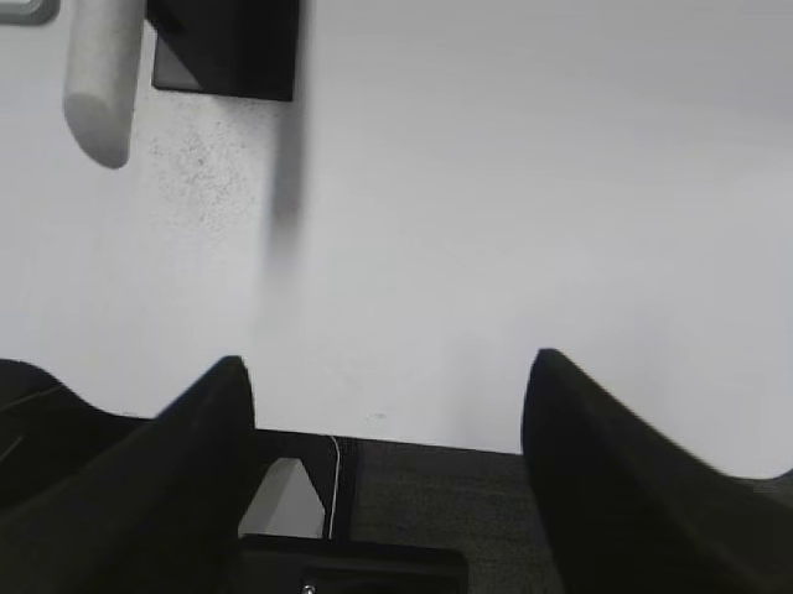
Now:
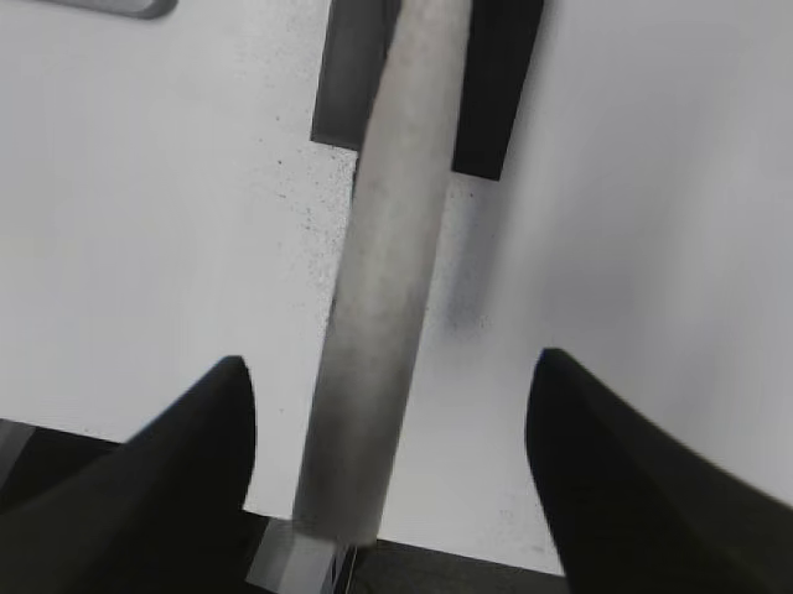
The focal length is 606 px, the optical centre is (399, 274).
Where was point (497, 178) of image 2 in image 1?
[292, 99]
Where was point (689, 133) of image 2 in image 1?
[417, 55]
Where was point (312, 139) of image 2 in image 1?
[153, 85]
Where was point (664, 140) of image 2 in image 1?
[402, 61]
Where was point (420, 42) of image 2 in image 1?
out of view
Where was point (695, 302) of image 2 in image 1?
[455, 173]
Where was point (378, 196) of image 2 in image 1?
out of view
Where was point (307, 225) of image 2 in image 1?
[156, 151]
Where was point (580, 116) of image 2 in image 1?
[342, 52]
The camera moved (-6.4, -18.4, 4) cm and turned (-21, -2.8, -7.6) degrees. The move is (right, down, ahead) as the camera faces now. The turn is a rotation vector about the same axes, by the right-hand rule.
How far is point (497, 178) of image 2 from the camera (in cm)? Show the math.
In image 1: (292, 99)
Lens distortion: small
Without the rotation = (292, 99) rotated by (21, 2.8, 7.6) degrees = (349, -196)
Parallax in y = -196 - 178 = -374 px
Pixels from centre = -196 - 274 = -470 px
Depth = (focal length · move down - pixels from centre · move ahead) / parallax = (606 · (-18.4) - (-470) · 4) / (-374) = (-11150.4 - (-1880)) / (-374) = -9270.4 / (-374) = 24.8 cm
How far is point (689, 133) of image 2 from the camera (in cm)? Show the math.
In image 1: (417, 55)
Lens distortion: small
Without the rotation = (417, 55) rotated by (21, 2.8, 7.6) degrees = (508, -243)
Parallax in y = -243 - 133 = -376 px
Pixels from centre = -243 - 274 = -517 px
Depth = (focal length · move down - pixels from centre · move ahead) / parallax = (606 · (-18.4) - (-517) · 4) / (-376) = (-11150.4 - (-2068)) / (-376) = -9082.4 / (-376) = 24.2 cm
